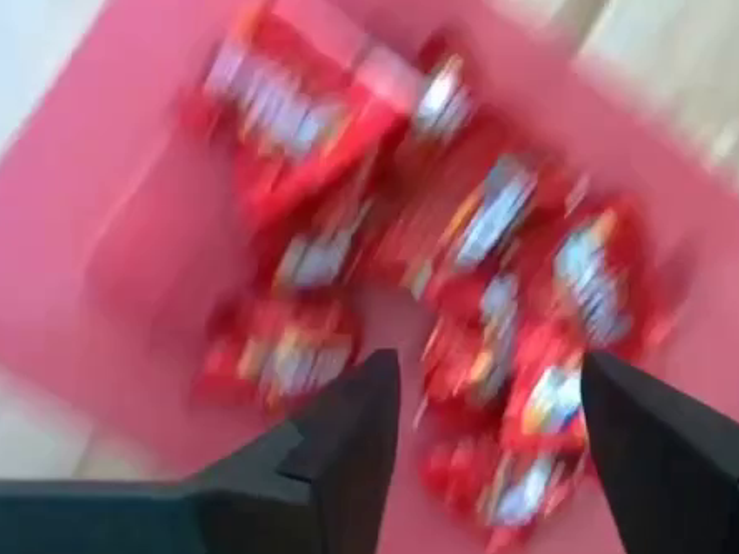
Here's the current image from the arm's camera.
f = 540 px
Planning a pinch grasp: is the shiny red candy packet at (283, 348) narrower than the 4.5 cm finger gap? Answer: no
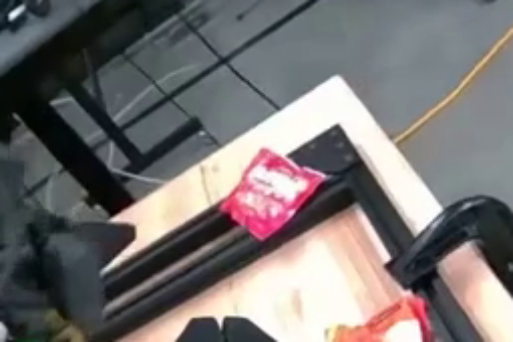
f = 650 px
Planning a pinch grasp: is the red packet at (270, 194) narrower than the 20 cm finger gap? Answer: yes
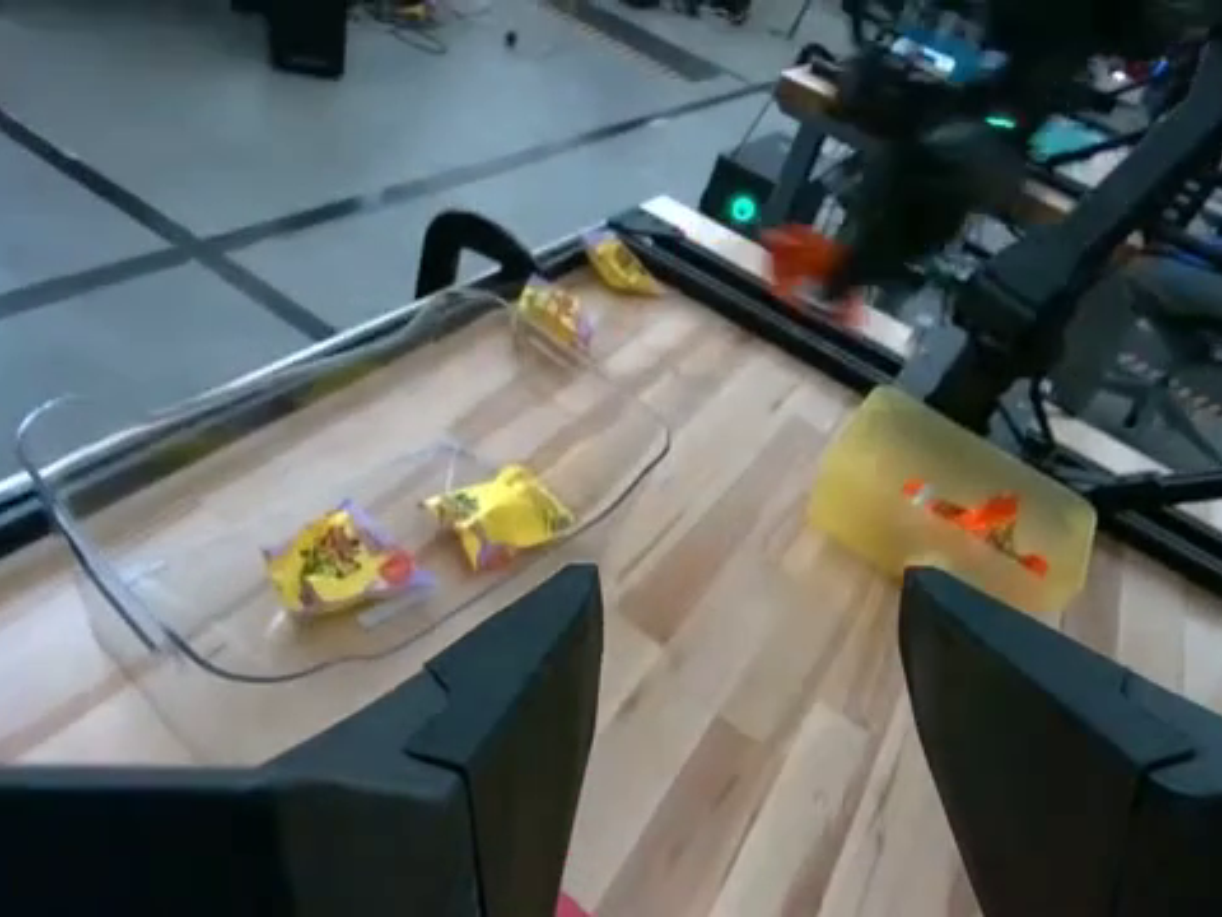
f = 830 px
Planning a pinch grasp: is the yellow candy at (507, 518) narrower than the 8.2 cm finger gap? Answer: yes
